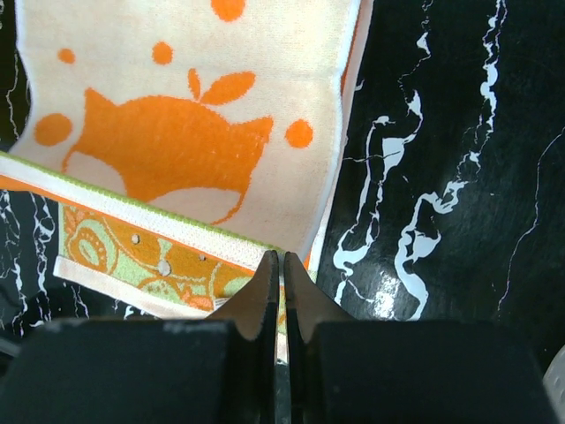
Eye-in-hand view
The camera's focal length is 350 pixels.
Give me the depth of the surface at (297, 283).
10.6 centimetres.

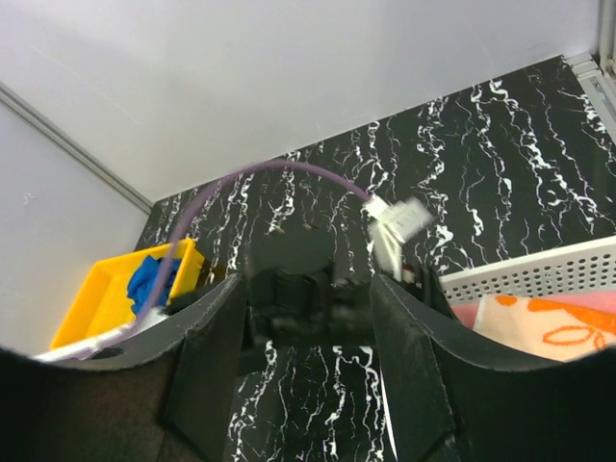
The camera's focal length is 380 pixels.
Give me the depth of the surface at (140, 76).
82.2 centimetres.

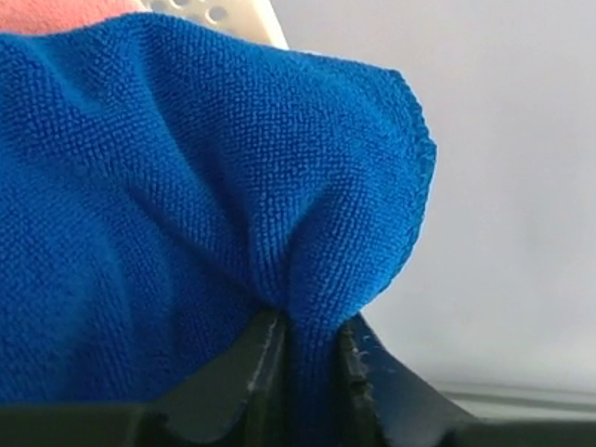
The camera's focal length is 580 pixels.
Give me the depth of the surface at (287, 306).
12.5 centimetres.

